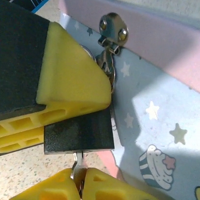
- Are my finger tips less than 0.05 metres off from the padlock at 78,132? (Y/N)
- Y
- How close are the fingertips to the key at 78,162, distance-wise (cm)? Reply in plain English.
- Measured at the fingertips, my distance to the key at 78,162 is 1.2 centimetres.
